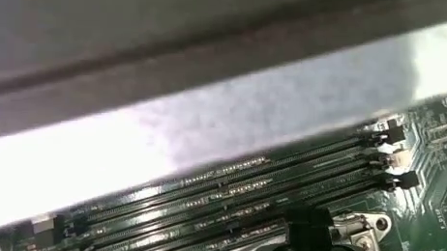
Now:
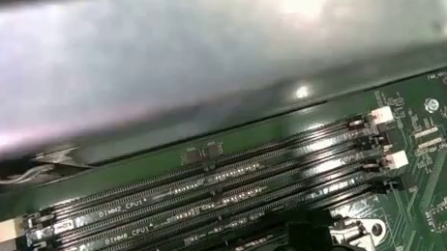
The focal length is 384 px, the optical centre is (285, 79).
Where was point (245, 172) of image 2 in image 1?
[251, 165]
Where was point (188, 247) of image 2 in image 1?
[198, 232]
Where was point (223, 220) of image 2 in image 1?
[229, 209]
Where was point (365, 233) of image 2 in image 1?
[368, 227]
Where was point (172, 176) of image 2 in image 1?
hidden
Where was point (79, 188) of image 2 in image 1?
hidden
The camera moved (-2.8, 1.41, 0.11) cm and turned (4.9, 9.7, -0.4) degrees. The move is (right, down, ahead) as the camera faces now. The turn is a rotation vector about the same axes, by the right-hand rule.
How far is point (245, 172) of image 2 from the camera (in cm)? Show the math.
In image 1: (251, 165)
Lens distortion: small
Without the rotation = (251, 165) rotated by (-4.9, -9.7, 0.4) degrees = (181, 203)
Disparity in x = 181 - 245 = -64 px
Pixels from centre = 181 - 285 = -104 px
Depth = (focal length · move right - pixels from centre · move ahead) / disparity = (384 · (-2.8) - (-104) · 0.11) / (-64) = (-1075.2 - (-11.44)) / (-64) = -1063.76 / (-64) = 16.6 cm
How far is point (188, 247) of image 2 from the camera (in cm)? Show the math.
In image 1: (198, 232)
Lens distortion: small
Without the rotation = (198, 232) rotated by (-4.9, -9.7, 0.4) degrees = (120, 281)
Disparity in x = 120 - 188 = -68 px
Pixels from centre = 120 - 285 = -165 px
Depth = (focal length · move right - pixels from centre · move ahead) / disparity = (384 · (-2.8) - (-165) · 0.11) / (-68) = (-1075.2 - (-18.15)) / (-68) = -1057.05 / (-68) = 15.5 cm
